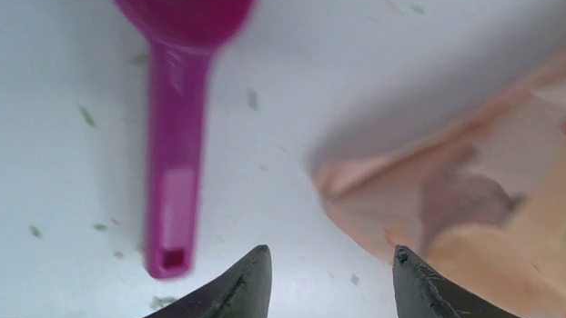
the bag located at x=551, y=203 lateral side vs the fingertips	Right.
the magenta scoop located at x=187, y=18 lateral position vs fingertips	5.4 centimetres to the left.
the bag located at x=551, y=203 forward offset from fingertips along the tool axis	7.4 centimetres.
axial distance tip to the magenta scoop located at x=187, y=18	6.6 centimetres.
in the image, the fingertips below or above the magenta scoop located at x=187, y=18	Below.
